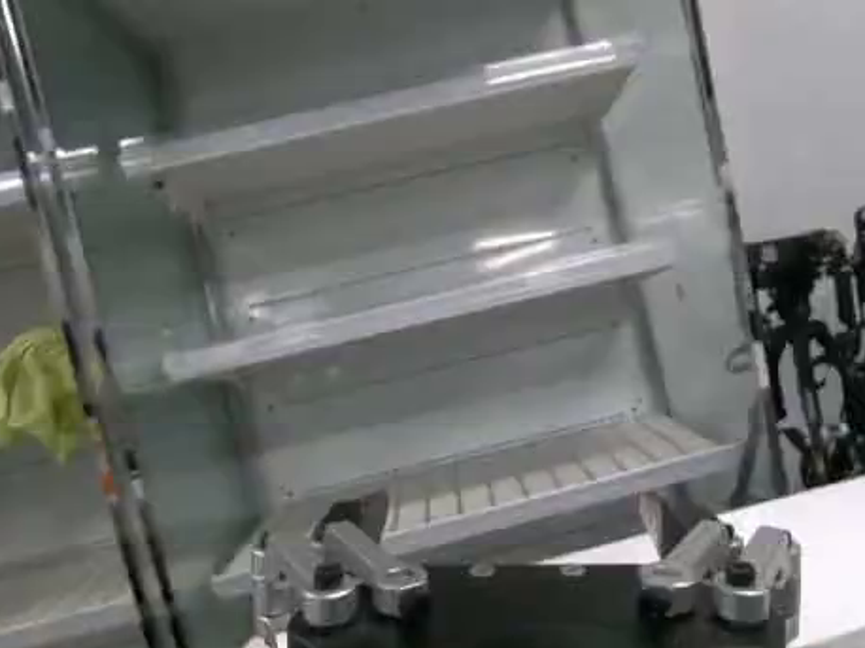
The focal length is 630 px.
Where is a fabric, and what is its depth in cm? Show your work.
Location: (29, 388)
Endpoints: (15, 341), (44, 444)
Size in pixels = sqrt((44 - 15)**2 + (444 - 341)**2) = 107 px
Physical size ~ 17.3 cm
Distance from the camera = focal length * physical size / size in pixels = 630 * 17.3 / 107 = 101.9 cm
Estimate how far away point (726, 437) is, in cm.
112.1
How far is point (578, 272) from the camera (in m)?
1.021
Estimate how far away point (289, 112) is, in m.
1.382
